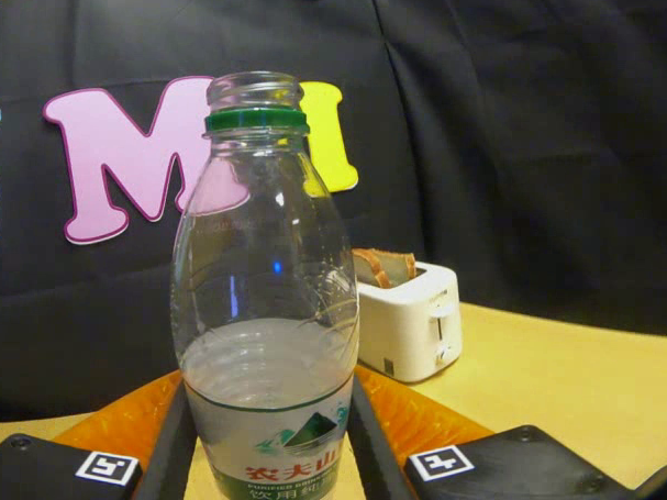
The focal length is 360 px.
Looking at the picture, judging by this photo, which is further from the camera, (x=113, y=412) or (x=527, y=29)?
(x=527, y=29)

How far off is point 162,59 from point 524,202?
0.945 metres

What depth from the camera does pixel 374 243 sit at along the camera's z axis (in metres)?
0.914

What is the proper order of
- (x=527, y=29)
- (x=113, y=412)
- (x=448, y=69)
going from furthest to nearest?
(x=448, y=69), (x=527, y=29), (x=113, y=412)

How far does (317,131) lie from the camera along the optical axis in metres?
0.793

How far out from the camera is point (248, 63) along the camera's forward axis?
66.7cm

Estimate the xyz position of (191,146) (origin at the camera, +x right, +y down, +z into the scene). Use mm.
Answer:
(-252, -213, 587)

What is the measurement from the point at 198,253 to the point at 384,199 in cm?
86.9

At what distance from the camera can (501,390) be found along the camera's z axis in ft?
1.351

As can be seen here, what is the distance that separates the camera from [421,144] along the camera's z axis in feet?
3.323

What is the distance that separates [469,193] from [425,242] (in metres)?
0.219

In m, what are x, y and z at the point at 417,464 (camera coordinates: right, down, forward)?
(0.024, 0.064, 0.077)

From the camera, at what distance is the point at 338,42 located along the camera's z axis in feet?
2.754

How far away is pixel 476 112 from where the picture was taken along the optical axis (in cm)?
88.7

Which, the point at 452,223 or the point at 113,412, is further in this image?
the point at 452,223

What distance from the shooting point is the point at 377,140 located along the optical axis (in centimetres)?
92.1

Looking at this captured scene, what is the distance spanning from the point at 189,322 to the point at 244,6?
2.950ft
